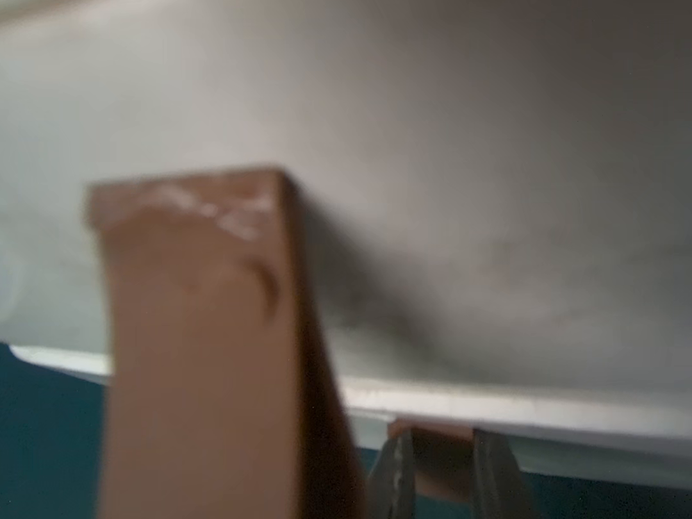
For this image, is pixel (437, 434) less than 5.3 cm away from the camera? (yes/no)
no
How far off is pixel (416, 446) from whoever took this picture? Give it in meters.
0.093 m
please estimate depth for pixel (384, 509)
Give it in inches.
2.9 in
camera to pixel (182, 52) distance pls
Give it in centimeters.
3.9 cm
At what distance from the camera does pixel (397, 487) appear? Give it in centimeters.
7.6 cm
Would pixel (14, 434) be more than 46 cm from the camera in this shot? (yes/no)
no
